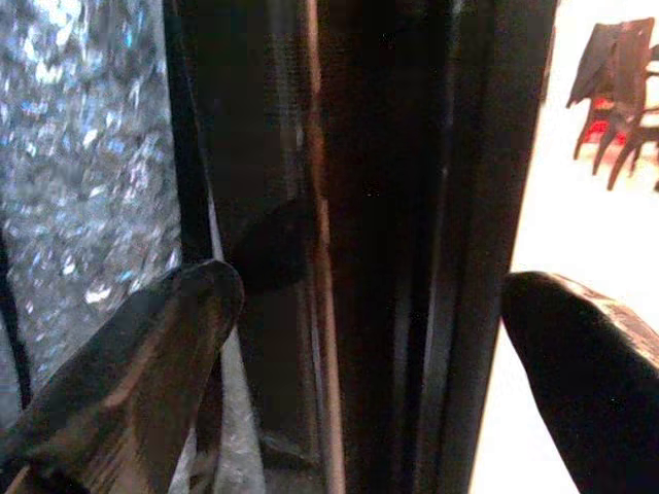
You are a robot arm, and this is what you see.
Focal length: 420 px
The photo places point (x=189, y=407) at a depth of 8 centimeters.
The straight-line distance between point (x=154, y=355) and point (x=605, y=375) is 7 centimeters.
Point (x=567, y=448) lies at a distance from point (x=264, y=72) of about 9 centimeters.
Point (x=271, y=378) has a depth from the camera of 12 centimeters.
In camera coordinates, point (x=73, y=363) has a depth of 6 centimeters.
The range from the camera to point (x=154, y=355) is 6 centimeters.
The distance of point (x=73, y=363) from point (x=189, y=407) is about 2 centimeters.
